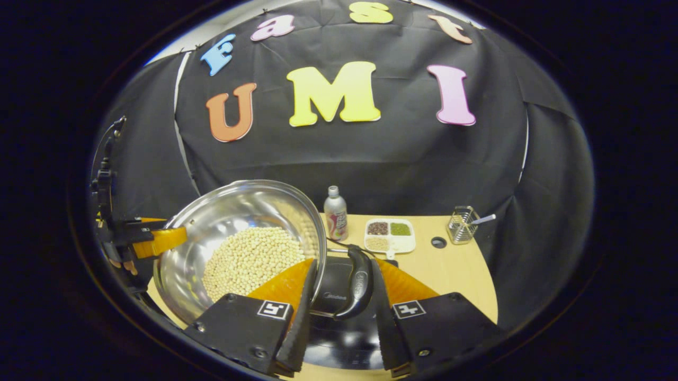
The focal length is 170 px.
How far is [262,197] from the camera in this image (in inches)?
9.80

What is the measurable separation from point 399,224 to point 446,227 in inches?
6.80

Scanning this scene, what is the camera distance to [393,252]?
44.0cm

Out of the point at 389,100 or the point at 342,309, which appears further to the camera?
the point at 389,100

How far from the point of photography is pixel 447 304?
0.056 meters

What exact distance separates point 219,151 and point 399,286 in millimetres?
896

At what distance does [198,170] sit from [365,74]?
94.9 cm

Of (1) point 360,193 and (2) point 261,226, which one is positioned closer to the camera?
(2) point 261,226

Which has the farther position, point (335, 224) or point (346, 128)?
point (346, 128)

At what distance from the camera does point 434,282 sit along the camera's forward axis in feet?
1.080

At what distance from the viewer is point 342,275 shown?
35.9 cm

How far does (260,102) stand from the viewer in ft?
1.904

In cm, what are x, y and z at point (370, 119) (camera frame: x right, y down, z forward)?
(11.2, -32.2, 58.1)

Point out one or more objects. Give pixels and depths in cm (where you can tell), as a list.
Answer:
- induction cooktop (339, 330)
- pot (212, 222): 23.3 cm

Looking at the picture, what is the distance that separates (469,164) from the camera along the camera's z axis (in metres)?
0.552

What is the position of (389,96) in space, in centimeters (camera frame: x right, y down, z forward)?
(17.9, -41.2, 51.7)

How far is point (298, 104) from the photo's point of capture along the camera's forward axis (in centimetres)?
59.5

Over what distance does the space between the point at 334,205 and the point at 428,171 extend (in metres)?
0.425
